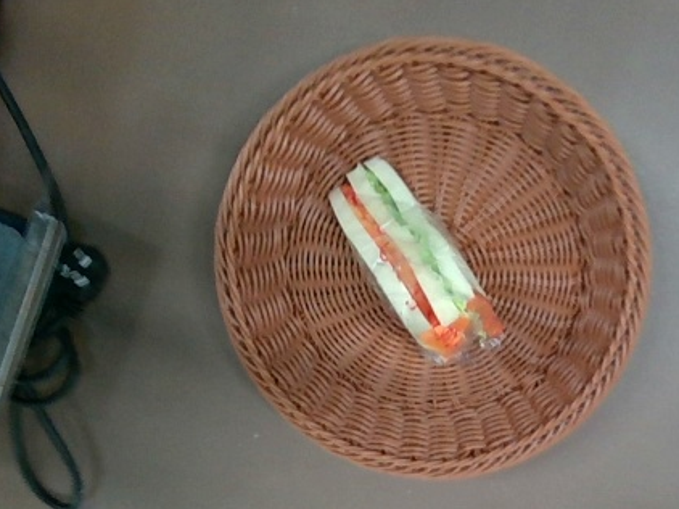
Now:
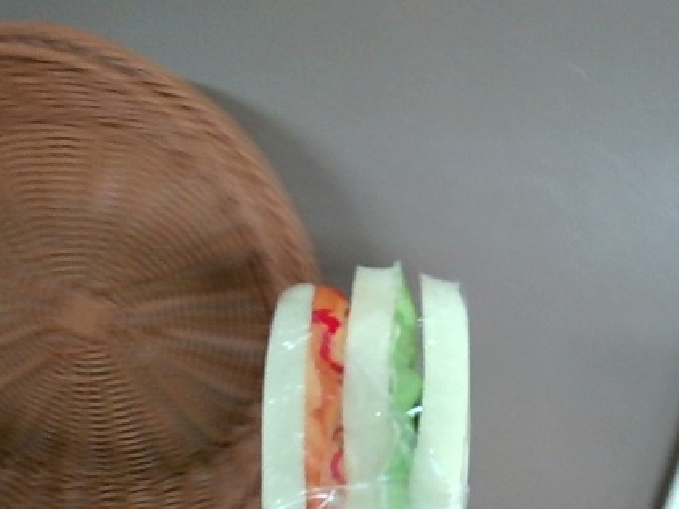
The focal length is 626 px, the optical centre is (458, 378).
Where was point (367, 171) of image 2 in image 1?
[674, 185]
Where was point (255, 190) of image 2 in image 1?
[615, 193]
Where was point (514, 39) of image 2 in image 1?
out of view
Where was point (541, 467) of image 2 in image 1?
out of view
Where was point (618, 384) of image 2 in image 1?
out of view
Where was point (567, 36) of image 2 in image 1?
out of view
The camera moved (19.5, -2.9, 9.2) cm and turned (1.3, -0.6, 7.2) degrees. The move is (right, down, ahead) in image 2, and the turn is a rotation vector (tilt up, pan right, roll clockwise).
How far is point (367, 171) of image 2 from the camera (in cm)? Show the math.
In image 1: (674, 185)
Lens distortion: small
Corrected for the turn = (674, 185) rotated by (-1.3, 0.6, -7.2) degrees = (655, 174)
Disparity in x = 655 − 367 = 288 px
Pixels from centre = 655 − 458 = 197 px
Depth = (focal length × move right − pixels from centre × move ahead) ÷ disparity = (626 × 19.5 − 197 × 9.2) ÷ 288 = (12207 − 1812.4) ÷ 288 = 10394.6 ÷ 288 = 36.1 cm
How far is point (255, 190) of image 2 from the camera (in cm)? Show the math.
In image 1: (615, 193)
Lens distortion: small
Corrected for the turn = (615, 193) rotated by (-1.3, 0.6, -7.2) degrees = (597, 189)
Disparity in x = 597 − 255 = 342 px
Pixels from centre = 597 − 458 = 139 px
Depth = (focal length × move right − pixels from centre × move ahead) ÷ disparity = (626 × 19.5 − 139 × 9.2) ÷ 342 = (12207 − 1278.8) ÷ 342 = 10928.2 ÷ 342 = 32.0 cm
